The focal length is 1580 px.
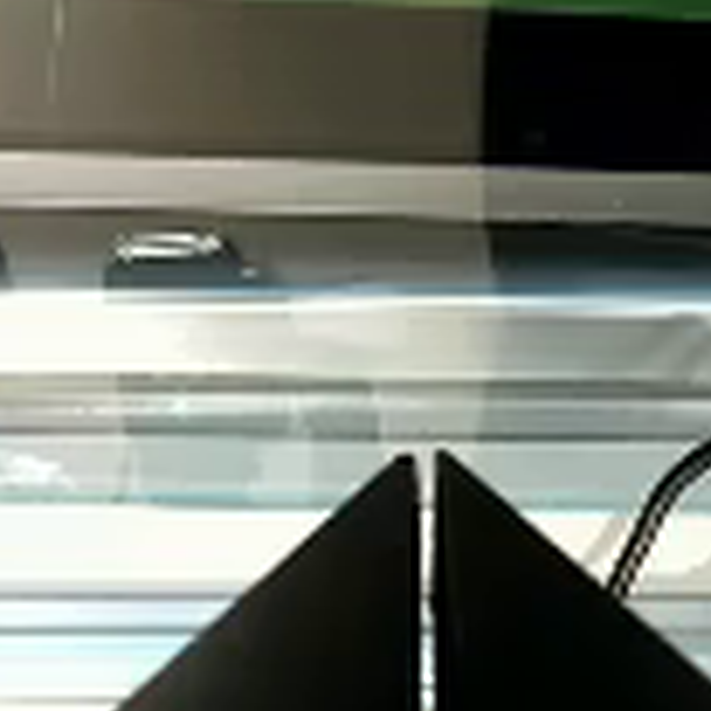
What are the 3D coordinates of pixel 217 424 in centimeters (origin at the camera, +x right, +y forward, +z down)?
(-3.7, 42.2, 1.8)

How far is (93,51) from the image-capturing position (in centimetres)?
37.8

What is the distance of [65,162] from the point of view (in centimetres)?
37.9

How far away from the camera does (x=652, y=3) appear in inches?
15.32

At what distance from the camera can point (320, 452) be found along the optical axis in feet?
1.396

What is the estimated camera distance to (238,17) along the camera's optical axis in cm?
38.0

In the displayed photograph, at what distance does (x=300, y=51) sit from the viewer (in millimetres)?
382

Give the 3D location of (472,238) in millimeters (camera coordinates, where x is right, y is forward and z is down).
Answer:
(29, 394, -29)

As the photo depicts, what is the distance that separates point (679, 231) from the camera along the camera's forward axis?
40.2 cm

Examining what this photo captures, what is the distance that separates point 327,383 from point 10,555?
0.370 feet

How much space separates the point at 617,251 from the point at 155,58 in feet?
0.412

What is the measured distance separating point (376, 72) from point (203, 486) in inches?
4.83

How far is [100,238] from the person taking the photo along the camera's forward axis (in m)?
0.385

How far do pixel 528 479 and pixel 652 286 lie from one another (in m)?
0.072

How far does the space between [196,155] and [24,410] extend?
87 millimetres

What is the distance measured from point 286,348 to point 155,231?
0.152 ft

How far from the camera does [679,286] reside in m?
0.407

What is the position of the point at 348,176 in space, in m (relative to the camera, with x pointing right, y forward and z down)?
(-0.002, 0.385, -0.044)
